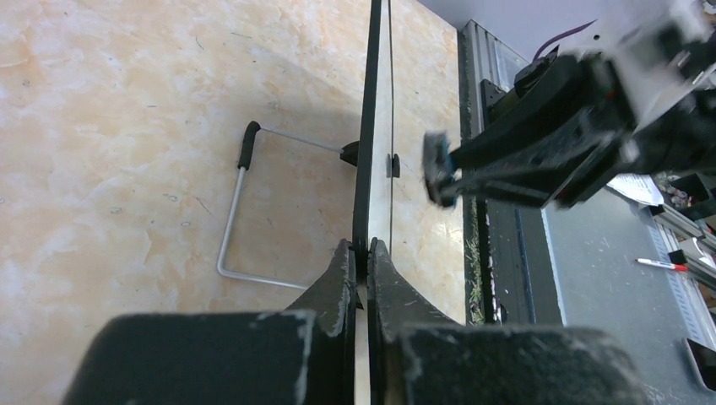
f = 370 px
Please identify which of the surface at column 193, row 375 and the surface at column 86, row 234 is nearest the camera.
The surface at column 193, row 375.

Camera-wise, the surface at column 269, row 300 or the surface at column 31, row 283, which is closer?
The surface at column 31, row 283.

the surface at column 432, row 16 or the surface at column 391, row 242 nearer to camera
The surface at column 391, row 242.

